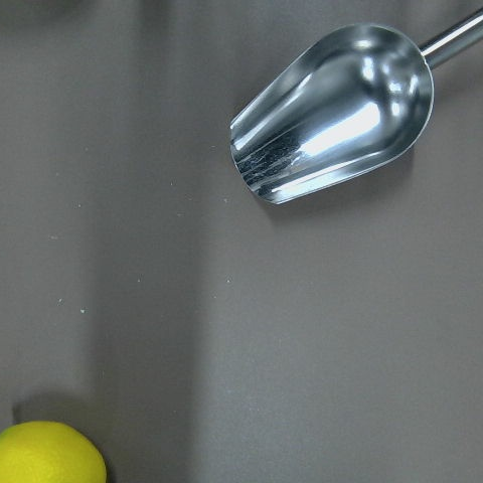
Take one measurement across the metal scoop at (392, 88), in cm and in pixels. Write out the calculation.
Actual size ≈ 8.9 cm
Endpoints: (346, 26), (423, 129)
Apparent size = √((423 - 346)² + (129 - 26)²) = 129 px
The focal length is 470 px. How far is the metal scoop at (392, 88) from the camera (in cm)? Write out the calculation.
Depth = focal length × actual size / apparent size = 470 × 8.9 / 129 = 32.4 cm
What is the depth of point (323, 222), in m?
0.365
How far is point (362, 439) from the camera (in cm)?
37.0
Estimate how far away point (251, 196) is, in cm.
36.6
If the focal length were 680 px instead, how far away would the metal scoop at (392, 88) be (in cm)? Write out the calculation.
Depth = focal length × actual size / apparent size = 680 × 8.9 / 129 = 46.9 cm
